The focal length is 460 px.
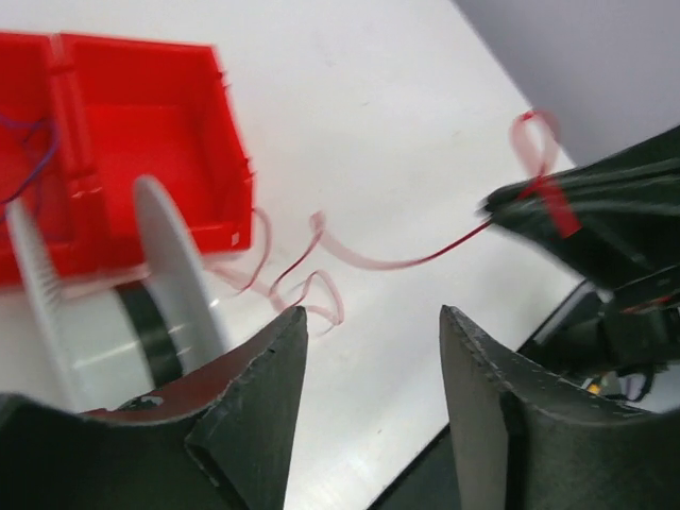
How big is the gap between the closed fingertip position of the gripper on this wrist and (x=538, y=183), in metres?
0.09

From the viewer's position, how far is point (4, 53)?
36.4cm

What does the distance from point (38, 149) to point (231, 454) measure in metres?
0.43

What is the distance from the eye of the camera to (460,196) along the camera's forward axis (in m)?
0.57

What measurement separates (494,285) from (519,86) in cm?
36.7

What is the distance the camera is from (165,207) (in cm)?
23.6

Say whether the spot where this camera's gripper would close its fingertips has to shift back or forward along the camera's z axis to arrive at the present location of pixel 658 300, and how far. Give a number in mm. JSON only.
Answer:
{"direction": "forward", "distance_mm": 41}

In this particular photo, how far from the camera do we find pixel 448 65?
2.163ft

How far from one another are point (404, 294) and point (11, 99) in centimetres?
38.6

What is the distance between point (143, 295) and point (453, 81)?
0.54 meters

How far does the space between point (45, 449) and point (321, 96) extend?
0.55m

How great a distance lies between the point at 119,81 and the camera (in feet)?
1.39

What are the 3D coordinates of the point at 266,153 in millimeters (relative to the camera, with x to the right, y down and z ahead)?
(-77, -106, 494)

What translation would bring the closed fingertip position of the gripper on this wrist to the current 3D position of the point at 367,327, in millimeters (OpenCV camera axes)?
(16, 52, 313)

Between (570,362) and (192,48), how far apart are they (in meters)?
0.51

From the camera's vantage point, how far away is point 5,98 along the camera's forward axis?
0.39m

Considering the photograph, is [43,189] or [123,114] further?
[123,114]

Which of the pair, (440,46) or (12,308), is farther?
(440,46)

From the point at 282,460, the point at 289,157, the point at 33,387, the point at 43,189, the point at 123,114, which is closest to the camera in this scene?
the point at 282,460

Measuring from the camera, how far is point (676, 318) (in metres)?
0.43

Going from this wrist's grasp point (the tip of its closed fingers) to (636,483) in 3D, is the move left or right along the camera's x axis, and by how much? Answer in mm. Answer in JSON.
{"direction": "right", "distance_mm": 17}

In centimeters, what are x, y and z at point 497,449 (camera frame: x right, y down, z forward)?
(2.7, 3.3, 7.6)

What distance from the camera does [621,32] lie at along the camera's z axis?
587mm

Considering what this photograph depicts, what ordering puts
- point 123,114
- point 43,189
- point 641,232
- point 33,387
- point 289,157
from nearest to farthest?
1. point 641,232
2. point 33,387
3. point 43,189
4. point 123,114
5. point 289,157

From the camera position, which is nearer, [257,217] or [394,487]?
[394,487]

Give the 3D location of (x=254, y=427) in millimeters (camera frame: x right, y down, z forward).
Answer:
(-16, 32, 87)

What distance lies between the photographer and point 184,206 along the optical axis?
1.447 feet
